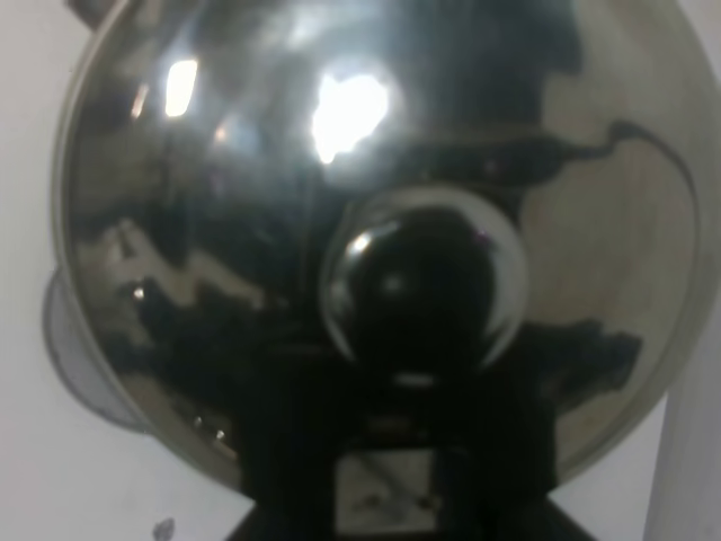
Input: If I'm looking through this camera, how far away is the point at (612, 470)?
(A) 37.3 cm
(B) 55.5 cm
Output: A
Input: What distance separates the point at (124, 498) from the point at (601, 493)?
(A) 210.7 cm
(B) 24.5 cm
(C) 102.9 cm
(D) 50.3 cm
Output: B
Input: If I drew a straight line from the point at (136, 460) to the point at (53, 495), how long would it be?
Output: 3.1 cm
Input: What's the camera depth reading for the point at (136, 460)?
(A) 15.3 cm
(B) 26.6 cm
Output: B
